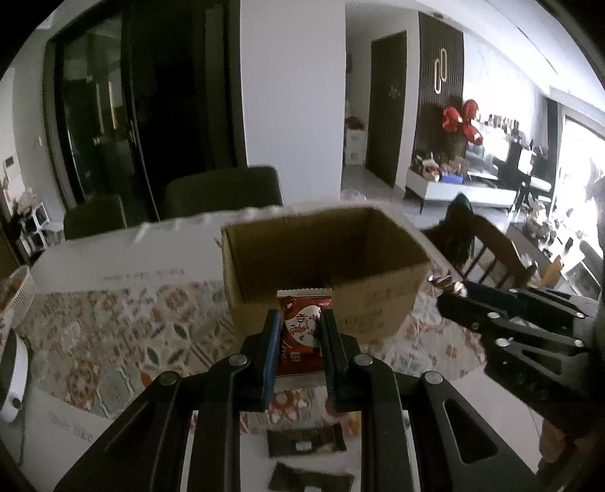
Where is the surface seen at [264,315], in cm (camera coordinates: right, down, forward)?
(-3.3, 5.3, 20.7)

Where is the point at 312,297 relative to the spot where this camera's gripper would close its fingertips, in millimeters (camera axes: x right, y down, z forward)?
(7, -12, 2)

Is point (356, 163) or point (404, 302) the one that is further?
point (356, 163)

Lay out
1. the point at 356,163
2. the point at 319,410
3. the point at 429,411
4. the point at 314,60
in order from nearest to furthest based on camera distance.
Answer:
the point at 429,411 → the point at 319,410 → the point at 314,60 → the point at 356,163

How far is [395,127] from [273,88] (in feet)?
6.570

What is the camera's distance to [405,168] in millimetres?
2344

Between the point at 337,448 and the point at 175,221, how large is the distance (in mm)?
687

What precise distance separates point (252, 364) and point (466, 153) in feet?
10.108

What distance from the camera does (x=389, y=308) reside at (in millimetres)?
266

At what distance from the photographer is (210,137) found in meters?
1.260

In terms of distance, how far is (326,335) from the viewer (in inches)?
4.19

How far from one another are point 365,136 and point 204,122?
104.96 inches

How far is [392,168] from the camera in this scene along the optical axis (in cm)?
264.7

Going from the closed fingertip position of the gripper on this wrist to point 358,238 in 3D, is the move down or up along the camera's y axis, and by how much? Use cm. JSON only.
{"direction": "up", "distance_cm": 6.6}

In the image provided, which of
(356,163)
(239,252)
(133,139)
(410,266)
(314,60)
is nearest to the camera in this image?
(410,266)

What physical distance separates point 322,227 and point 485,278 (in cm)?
51.9

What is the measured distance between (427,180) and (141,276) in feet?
7.702

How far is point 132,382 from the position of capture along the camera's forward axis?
0.251m

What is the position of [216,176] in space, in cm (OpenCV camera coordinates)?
(-25.3, -24.5, 64.6)

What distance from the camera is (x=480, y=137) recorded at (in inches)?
64.50

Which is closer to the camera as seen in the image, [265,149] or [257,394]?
[257,394]

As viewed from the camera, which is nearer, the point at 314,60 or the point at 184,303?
the point at 184,303

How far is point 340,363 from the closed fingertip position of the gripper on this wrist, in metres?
0.048

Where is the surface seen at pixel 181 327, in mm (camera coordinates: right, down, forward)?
(-199, 118, 343)

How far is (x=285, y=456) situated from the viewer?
0.640ft

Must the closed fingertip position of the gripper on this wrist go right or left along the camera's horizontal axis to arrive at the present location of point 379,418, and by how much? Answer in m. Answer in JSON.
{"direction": "right", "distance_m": 0.023}

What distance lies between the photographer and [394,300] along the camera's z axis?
25.9cm
